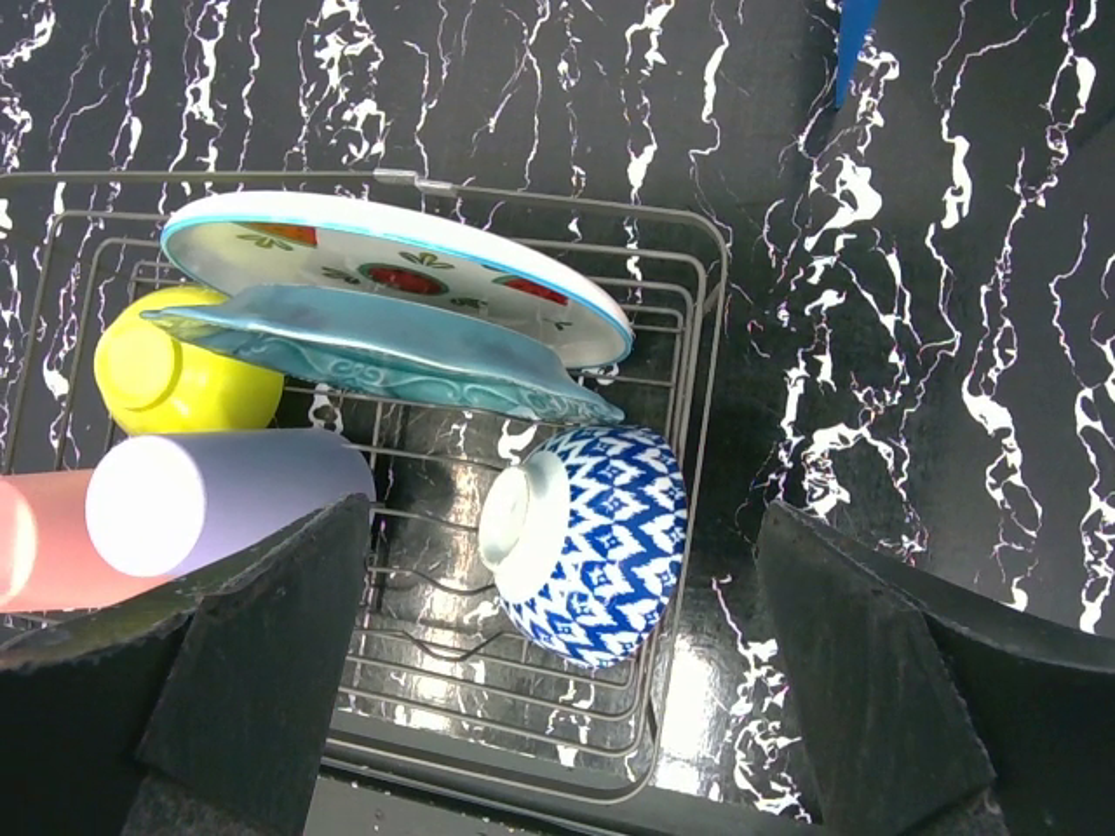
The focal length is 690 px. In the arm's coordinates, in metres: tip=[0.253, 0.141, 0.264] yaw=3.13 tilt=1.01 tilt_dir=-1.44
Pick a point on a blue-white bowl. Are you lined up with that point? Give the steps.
Blue-white bowl: pixel (582, 523)
Going straight down, the gripper lands at: (632, 511)
Offset right in the image ~ -0.021 m
Offset up in the image ~ -0.004 m
Image right, in the arm's axes = (cos(yaw), sin(yaw)) = (cos(3.13), sin(3.13)) = (-1.000, 0.012)
Image up, in the arm's axes = (-sin(yaw), cos(yaw)) = (-0.012, -1.000)
Move = offset right * image right + offset up * image up = -0.021 * (-1.000, 0.012) + (-0.004) * (-0.012, -1.000) = (0.021, 0.004) m
New position = tip + move = (0.253, 0.141) + (0.021, 0.004) = (0.274, 0.145) m
Distance to move = sqrt(0.021**2 + 0.004**2) = 0.021 m
Lined up (within 0.02 m)? 0.021 >= 0.02, so no
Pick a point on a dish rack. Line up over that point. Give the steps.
Dish rack: pixel (450, 704)
Going straight down, the gripper lands at: (632, 511)
Offset right in the image ~ -0.128 m
Offset up in the image ~ -0.116 m
Image right, in the arm's axes = (cos(yaw), sin(yaw)) = (cos(3.13), sin(3.13)) = (-1.000, 0.012)
Image up, in the arm's axes = (-sin(yaw), cos(yaw)) = (-0.012, -1.000)
Move = offset right * image right + offset up * image up = -0.128 * (-1.000, 0.012) + (-0.116) * (-0.012, -1.000) = (0.129, 0.114) m
New position = tip + move = (0.253, 0.141) + (0.129, 0.114) = (0.382, 0.255) m
Distance to move = sqrt(0.129**2 + 0.114**2) = 0.172 m
Already lined up (within 0.02 m)? 0.172 >= 0.02, so no
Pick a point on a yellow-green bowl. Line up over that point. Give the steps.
Yellow-green bowl: pixel (161, 384)
Going straight down, the gripper lands at: (632, 511)
Offset right in the image ~ -0.263 m
Offset up in the image ~ 0.070 m
Image right, in the arm's axes = (cos(yaw), sin(yaw)) = (cos(3.13), sin(3.13)) = (-1.000, 0.012)
Image up, in the arm's axes = (-sin(yaw), cos(yaw)) = (-0.012, -1.000)
Move = offset right * image right + offset up * image up = -0.263 * (-1.000, 0.012) + 0.070 * (-0.012, -1.000) = (0.262, -0.073) m
New position = tip + move = (0.253, 0.141) + (0.262, -0.073) = (0.515, 0.068) m
Distance to move = sqrt(0.262**2 + (-0.073)**2) = 0.272 m
Already lined up (within 0.02 m)? 0.272 >= 0.02, so no
